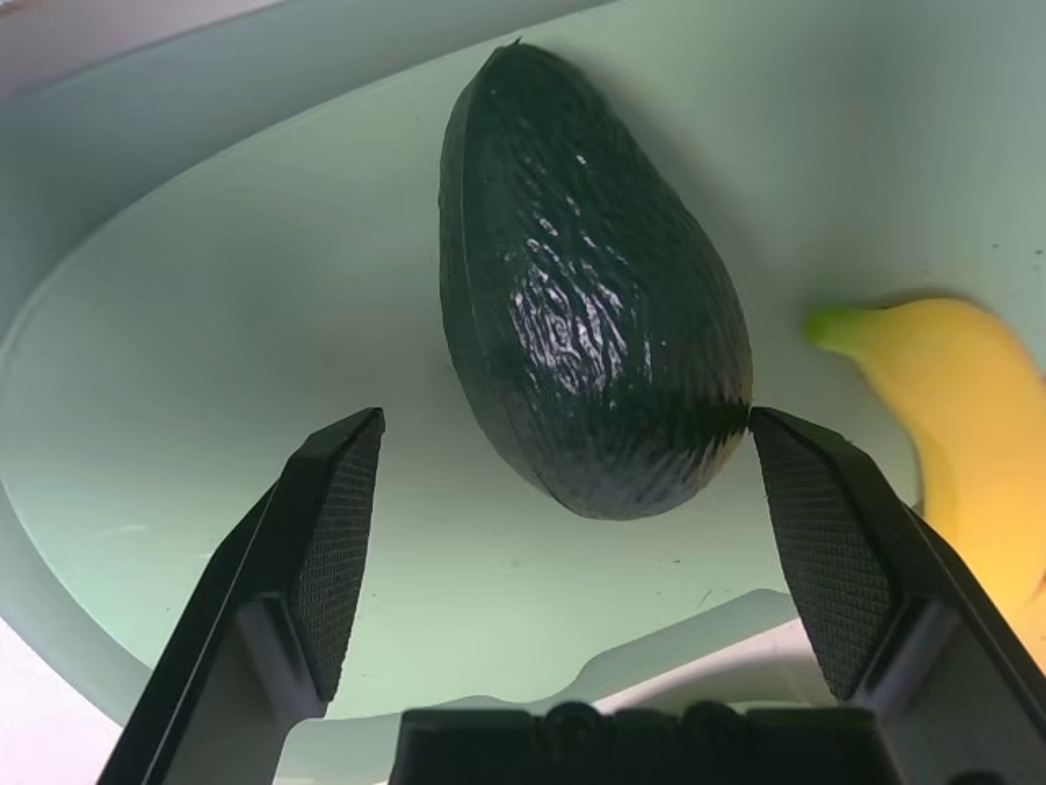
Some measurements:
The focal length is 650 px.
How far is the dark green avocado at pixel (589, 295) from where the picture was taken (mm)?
Close to 107 millimeters.
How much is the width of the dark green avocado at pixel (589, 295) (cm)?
Around 5.2 centimeters across.
